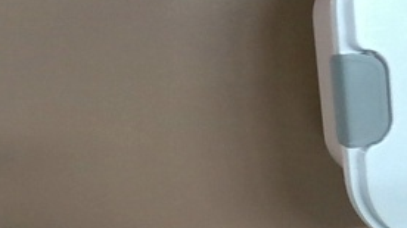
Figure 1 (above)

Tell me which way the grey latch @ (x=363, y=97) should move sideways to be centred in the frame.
left
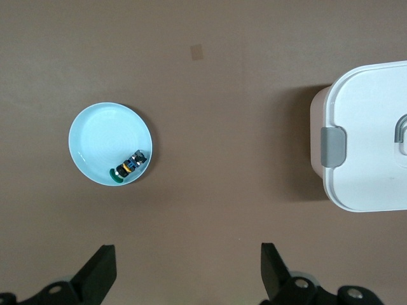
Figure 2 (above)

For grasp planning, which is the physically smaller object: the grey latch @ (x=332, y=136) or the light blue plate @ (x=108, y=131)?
grey latch
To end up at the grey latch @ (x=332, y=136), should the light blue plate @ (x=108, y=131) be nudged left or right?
right
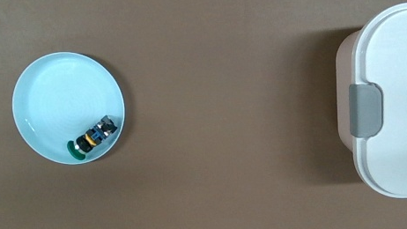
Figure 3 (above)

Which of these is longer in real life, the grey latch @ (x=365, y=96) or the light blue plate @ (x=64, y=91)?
light blue plate
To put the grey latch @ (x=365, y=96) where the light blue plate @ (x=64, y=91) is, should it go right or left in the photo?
left
